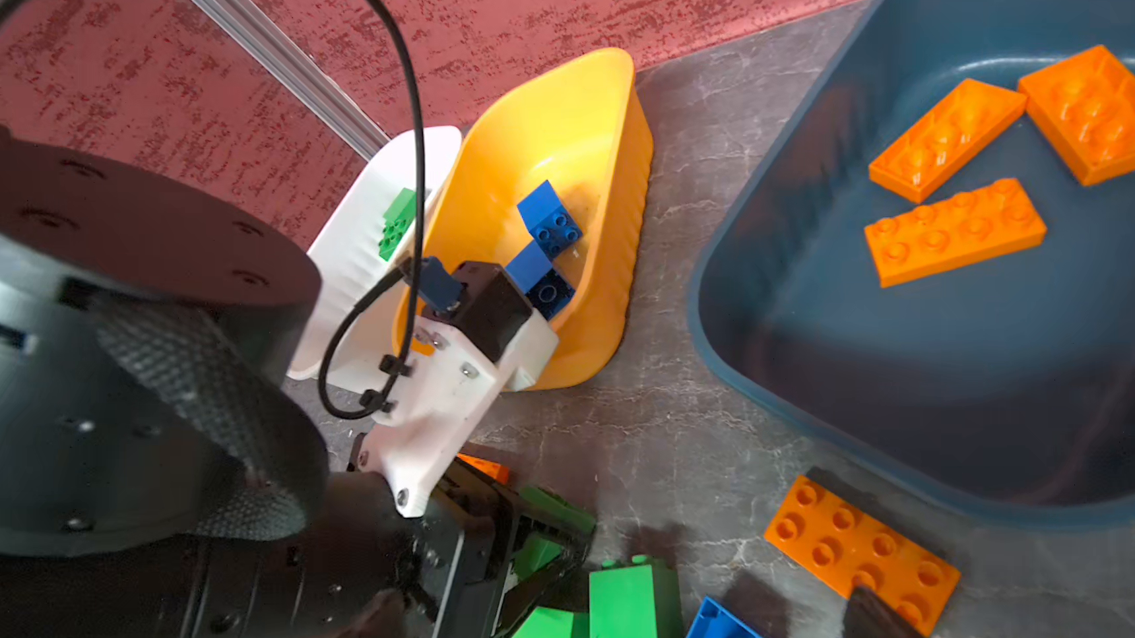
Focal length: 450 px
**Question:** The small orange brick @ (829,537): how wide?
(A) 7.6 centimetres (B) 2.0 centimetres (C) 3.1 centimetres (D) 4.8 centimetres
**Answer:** C

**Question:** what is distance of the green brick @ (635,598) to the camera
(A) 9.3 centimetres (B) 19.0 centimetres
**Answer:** B

